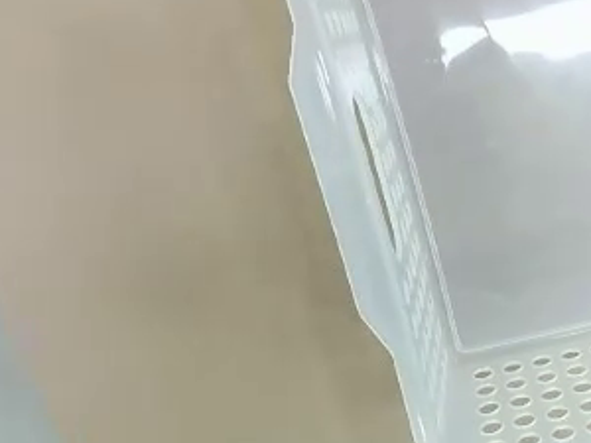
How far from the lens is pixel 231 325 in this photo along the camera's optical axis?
29.5cm

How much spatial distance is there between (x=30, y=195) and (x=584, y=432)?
0.238m

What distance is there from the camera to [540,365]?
263 millimetres

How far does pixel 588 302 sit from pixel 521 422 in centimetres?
6.1

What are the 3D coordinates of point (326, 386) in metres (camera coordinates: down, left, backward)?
(0.070, -0.013, -0.296)

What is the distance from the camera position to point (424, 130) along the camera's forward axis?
26.1 cm

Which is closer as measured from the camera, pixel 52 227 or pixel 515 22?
pixel 515 22

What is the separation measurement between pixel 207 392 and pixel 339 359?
6.2cm

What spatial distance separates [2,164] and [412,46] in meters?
0.177

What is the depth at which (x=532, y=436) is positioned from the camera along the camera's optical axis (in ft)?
0.747

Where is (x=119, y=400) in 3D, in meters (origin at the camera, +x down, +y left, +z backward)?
(0.081, 0.082, -0.315)

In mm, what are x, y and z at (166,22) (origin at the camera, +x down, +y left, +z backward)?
(-77, 49, -264)

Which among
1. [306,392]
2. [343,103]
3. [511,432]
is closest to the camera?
[343,103]

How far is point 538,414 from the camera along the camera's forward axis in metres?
0.237

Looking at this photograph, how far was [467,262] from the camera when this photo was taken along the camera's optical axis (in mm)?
272

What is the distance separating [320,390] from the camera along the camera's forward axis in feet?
0.974

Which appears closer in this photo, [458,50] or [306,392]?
[458,50]

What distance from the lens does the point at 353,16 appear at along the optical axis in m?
0.247

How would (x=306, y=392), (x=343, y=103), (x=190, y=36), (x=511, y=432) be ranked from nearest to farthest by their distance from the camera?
1. (x=343, y=103)
2. (x=511, y=432)
3. (x=190, y=36)
4. (x=306, y=392)

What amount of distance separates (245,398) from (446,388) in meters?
0.089

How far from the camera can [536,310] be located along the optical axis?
10.70 inches

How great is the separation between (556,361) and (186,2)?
0.650 feet

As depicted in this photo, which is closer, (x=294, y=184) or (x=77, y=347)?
(x=294, y=184)
